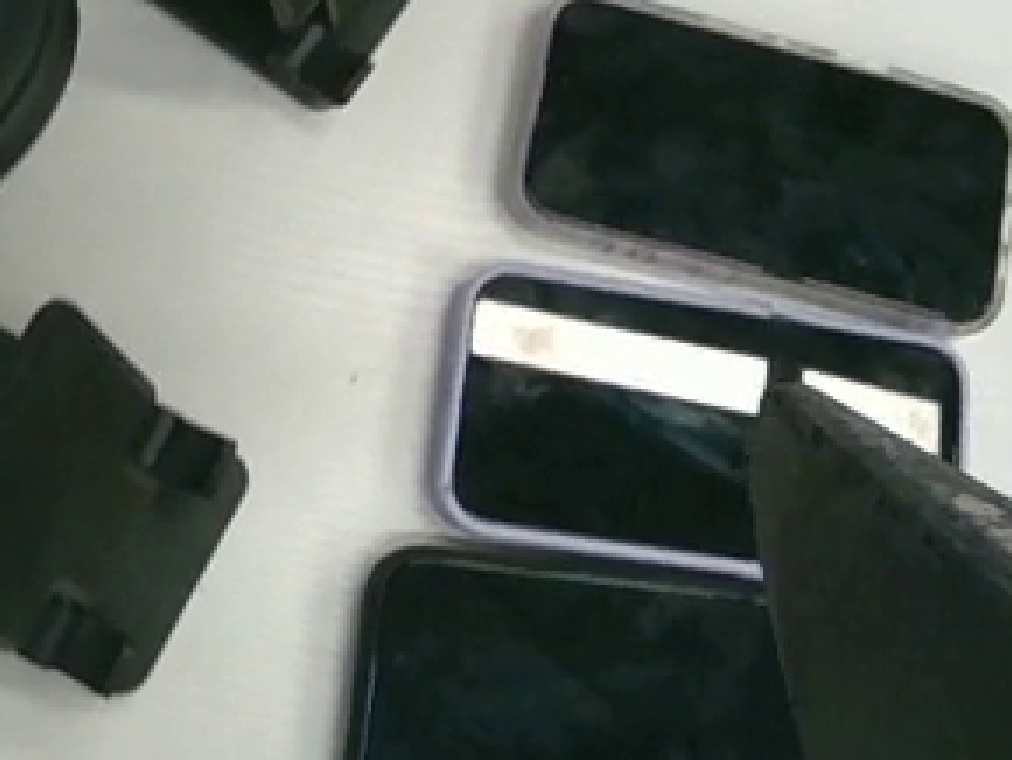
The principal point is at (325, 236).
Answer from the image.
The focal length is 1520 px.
Write the position of the phone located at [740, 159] relative to the camera as x, y, z, in centimeters, using the axes x right, y down, z forward. -> (12.1, -2.2, 44.0)
